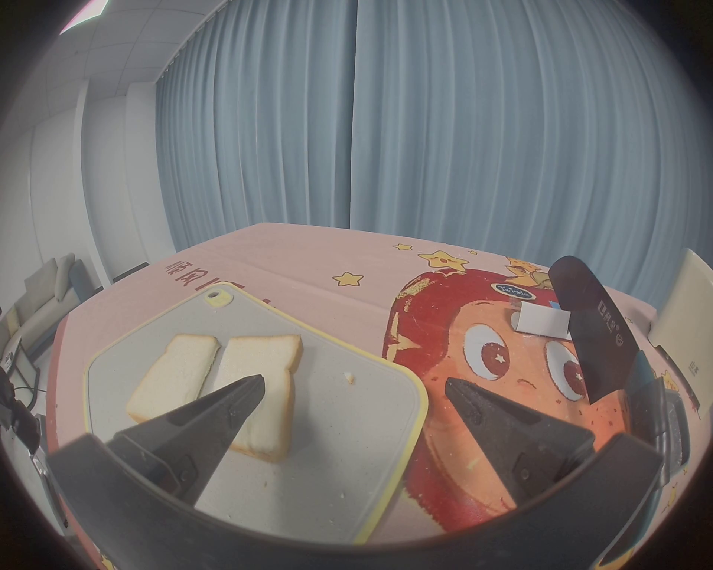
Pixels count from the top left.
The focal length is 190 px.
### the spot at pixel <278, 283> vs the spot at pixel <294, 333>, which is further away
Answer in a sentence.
The spot at pixel <278, 283> is deeper.

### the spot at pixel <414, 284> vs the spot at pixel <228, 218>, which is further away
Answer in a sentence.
The spot at pixel <228, 218> is deeper.

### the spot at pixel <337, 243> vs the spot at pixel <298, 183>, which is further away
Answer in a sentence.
The spot at pixel <298, 183> is deeper.

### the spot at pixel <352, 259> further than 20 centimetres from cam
yes

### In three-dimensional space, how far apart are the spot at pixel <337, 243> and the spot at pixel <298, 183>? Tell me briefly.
88.6 centimetres

